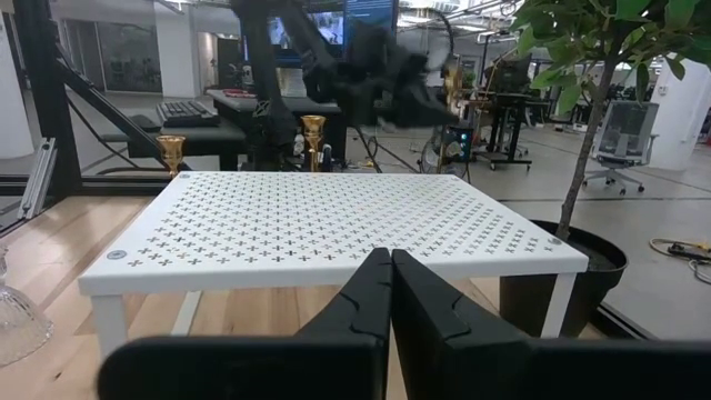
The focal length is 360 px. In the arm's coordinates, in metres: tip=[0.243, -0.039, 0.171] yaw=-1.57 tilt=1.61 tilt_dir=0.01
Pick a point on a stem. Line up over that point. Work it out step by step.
Stem: at (606, 79)
Going straight down, the gripper lands at: (375, 383)
Gap right in the image ≈ 0.212 m
Gap up in the image ≈ 0.249 m
Image right, in the arm's axes = (cos(yaw), sin(yaw)) = (cos(-1.57), sin(-1.57)) = (0.001, -1.000)
Image up, in the arm's axes = (-sin(yaw), cos(yaw)) = (1.000, 0.001)
Move = gap right * image right + gap up * image up = 0.212 * (0.001, -1.000) + 0.249 * (1.000, 0.001) = (0.249, -0.212) m
New position = tip + move = (0.243, -0.039) + (0.249, -0.212) = (0.492, -0.251) m
Length of the move = sqrt(0.249^2 + (-0.212)^2) = 0.327 m
Lined up before moving (within 0.02 m)? 0.327 >= 0.02, so no
